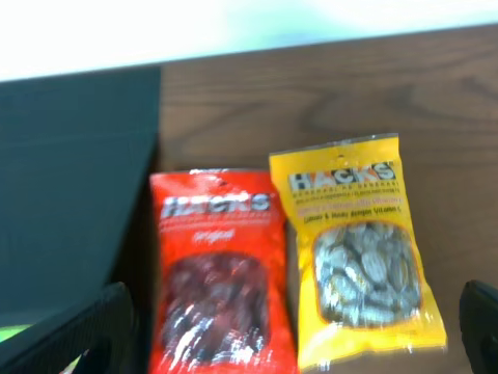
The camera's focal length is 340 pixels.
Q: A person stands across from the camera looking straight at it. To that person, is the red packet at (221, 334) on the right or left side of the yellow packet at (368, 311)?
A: right
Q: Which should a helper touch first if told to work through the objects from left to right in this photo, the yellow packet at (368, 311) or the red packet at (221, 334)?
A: the red packet
